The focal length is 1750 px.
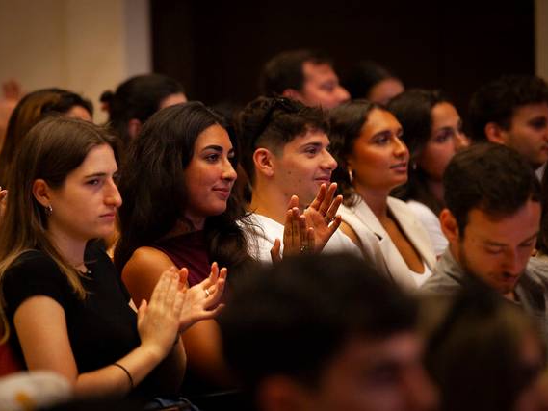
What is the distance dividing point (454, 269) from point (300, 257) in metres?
1.65

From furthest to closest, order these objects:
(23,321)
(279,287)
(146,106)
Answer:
(146,106)
(23,321)
(279,287)

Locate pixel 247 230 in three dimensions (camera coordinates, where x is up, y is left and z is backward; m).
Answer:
(-0.08, 0.09, -5.53)

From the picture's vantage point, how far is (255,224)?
18.5 feet

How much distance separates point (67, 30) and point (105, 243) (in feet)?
13.5

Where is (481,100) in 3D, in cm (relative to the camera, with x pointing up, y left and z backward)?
(48, -95, -799)

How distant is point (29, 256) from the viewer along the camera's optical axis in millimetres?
4201

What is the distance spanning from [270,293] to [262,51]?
8.63 metres

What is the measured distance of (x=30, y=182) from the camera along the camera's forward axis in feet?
14.6

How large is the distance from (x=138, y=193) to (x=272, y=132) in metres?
0.94

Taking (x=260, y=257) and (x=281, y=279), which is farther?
(x=260, y=257)

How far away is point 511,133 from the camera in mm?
7744

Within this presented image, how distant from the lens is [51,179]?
4434 millimetres

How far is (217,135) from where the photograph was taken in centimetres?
527

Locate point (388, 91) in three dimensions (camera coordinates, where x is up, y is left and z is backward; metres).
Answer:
(0.60, -0.61, -9.26)

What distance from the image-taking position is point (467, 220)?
4339 millimetres

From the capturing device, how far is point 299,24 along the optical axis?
10997mm

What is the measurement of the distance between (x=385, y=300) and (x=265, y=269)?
23cm

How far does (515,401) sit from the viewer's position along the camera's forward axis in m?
2.81

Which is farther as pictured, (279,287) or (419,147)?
(419,147)

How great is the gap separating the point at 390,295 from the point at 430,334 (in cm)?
40

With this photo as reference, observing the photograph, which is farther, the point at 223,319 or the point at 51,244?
the point at 51,244

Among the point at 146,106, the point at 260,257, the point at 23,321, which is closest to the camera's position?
the point at 23,321
